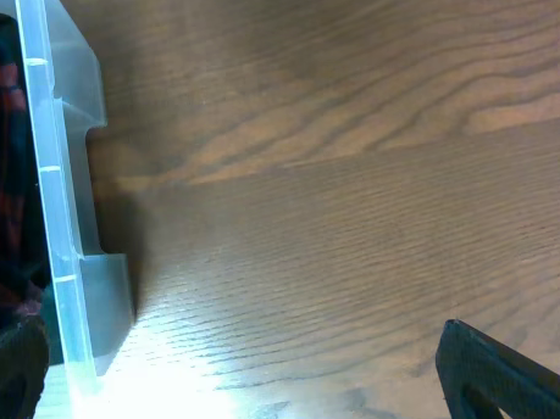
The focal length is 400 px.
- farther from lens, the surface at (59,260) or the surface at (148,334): the surface at (148,334)
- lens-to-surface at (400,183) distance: 0.321 metres
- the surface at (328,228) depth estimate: 0.317 metres
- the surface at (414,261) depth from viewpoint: 0.322 metres
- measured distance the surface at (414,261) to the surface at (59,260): 0.254 metres
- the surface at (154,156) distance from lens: 0.307 metres
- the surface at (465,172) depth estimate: 0.325 metres
